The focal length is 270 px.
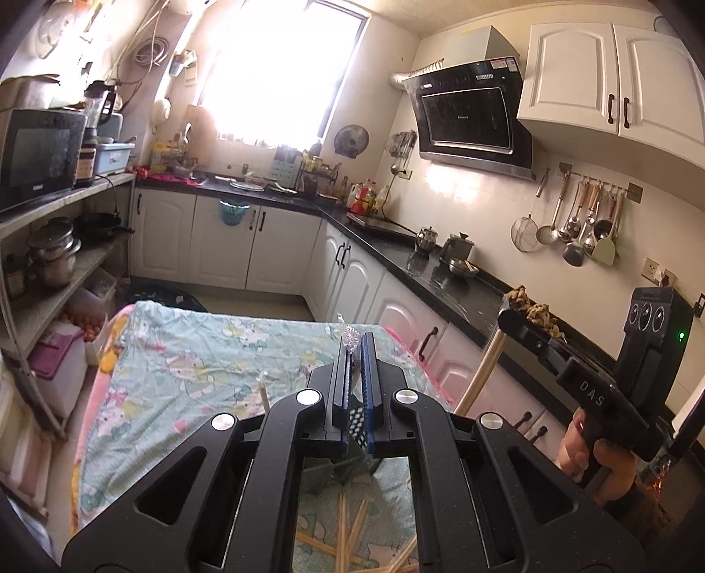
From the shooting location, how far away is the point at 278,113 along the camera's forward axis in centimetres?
183.4

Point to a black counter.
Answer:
[445, 286]

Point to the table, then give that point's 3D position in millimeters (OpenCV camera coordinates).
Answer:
(185, 366), at (-331, 170, 448)

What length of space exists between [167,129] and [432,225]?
2.035m

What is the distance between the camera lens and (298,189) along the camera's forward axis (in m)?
2.021

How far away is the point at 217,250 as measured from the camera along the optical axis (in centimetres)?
153.9

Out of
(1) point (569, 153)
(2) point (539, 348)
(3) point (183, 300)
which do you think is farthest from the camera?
(3) point (183, 300)

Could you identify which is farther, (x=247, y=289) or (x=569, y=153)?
(x=247, y=289)

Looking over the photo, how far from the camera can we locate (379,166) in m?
2.224

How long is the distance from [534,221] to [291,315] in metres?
1.528

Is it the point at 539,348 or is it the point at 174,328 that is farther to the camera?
the point at 174,328

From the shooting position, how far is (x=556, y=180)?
2.944 feet

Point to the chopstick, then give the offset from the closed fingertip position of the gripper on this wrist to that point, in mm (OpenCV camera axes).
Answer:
[480,375], offset (105, 42, 63)

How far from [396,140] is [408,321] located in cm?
173.1

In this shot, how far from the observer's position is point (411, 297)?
0.918m

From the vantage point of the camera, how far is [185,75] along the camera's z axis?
1291 millimetres

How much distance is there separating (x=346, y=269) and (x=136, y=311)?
1.025 metres

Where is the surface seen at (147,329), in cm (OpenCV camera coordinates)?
(-46.0, 11.0, 47.6)

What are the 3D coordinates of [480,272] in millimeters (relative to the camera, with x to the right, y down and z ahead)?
(647, -44, 1264)

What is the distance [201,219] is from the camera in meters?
1.417
